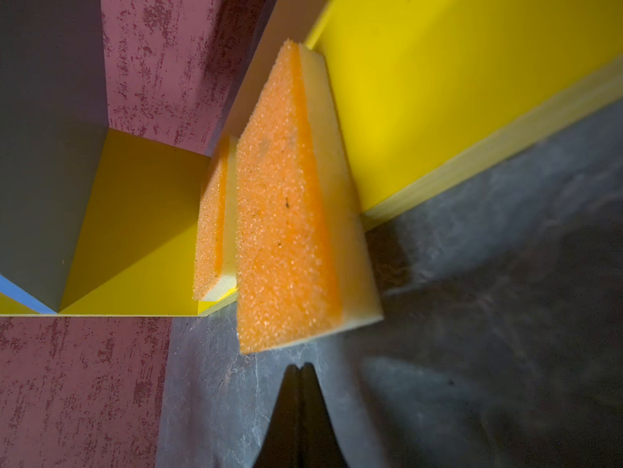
Operator: Estimate the camera's range to pixel 190,340. Reply in plain English.
Robot: Depth: 35.5 cm.
Operator: In this picture, how far from the camera is pixel 19,231? Reply in plain English.
Robot: 13.1 cm.
Operator: How much distance separates the camera from pixel 100,212? Reply in plain English.
Robot: It's about 26.2 cm away.
Operator: Compute the depth of pixel 273,110 in camera coordinates. Reply in plain English.
Robot: 11.7 cm, roughly.
Operator: what depth is pixel 71,292 at
Reply in plain English.
Robot: Estimated at 23.0 cm.
Operator: Please give distance of pixel 247,380 from pixel 71,292. Reply in plain English.
Robot: Roughly 19.0 cm in a straight line.
